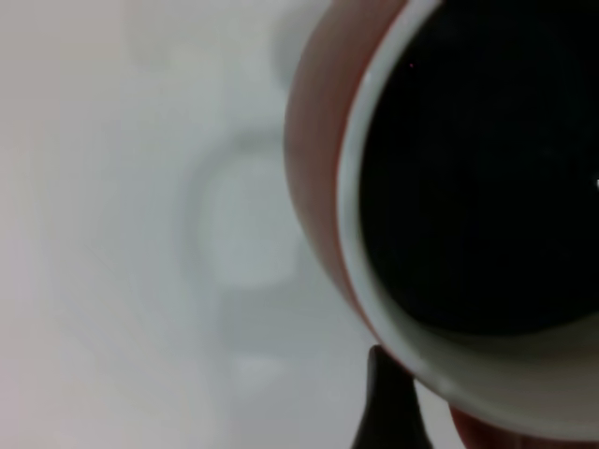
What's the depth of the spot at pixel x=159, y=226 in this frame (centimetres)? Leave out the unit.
19.4
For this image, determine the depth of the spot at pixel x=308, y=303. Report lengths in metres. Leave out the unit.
0.203
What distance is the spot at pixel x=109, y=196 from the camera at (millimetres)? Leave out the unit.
191
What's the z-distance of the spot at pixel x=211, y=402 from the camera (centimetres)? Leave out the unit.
21.2
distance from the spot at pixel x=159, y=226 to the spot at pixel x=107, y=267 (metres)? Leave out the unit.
0.024
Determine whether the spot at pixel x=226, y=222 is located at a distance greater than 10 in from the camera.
No
